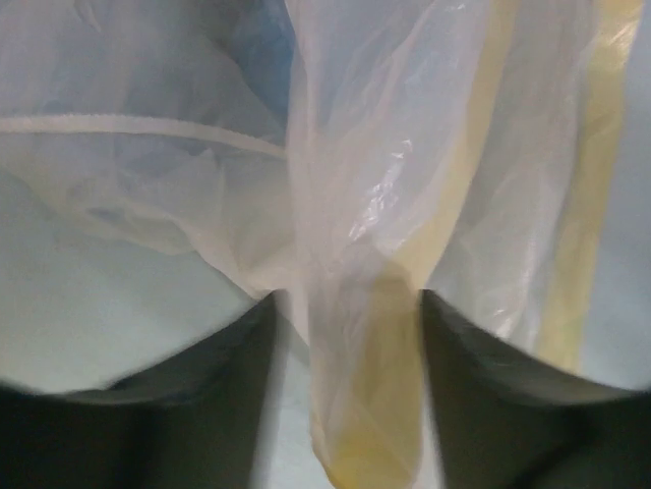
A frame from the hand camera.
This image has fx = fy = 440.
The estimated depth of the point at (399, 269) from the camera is 131 millimetres.
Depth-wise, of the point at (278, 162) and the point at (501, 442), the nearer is the point at (501, 442).
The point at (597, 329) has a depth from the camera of 280 millimetres.
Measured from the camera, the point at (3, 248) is 303 millimetres away.
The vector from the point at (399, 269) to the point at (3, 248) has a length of 292 millimetres.
